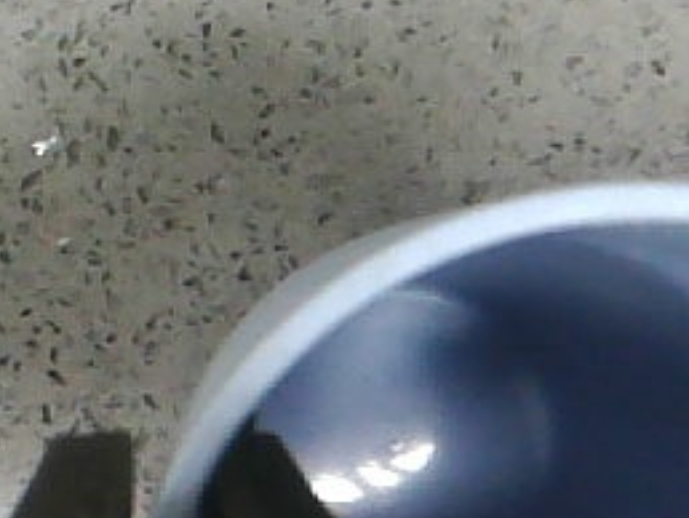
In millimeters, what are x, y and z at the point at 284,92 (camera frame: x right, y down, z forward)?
(-10, -28, 218)

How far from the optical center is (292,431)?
0.658 feet

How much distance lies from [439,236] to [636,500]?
0.08 meters

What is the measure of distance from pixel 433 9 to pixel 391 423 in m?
0.07

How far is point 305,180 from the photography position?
219 millimetres

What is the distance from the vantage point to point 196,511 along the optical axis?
0.361 ft

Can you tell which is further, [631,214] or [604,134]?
[604,134]

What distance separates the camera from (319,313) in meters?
0.11

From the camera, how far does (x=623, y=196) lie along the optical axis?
121 millimetres

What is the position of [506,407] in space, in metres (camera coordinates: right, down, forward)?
(0.024, 0.022, 0.201)

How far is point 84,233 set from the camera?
0.696 feet

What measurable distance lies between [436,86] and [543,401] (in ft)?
0.19

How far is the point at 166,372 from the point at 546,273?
0.07 metres

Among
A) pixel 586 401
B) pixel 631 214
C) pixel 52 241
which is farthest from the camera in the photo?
pixel 52 241

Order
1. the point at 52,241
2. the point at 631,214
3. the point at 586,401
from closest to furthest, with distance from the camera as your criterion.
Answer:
the point at 631,214 < the point at 586,401 < the point at 52,241

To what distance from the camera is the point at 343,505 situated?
0.667ft

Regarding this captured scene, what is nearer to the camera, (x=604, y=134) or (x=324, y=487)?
(x=324, y=487)

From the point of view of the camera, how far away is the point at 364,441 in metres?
0.20

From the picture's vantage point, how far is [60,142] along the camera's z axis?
211 mm

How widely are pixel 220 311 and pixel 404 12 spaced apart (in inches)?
2.31

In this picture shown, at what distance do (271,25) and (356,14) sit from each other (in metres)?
0.01

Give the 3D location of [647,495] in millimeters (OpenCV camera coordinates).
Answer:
(38, 30, 177)

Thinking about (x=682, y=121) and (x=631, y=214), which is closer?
(x=631, y=214)
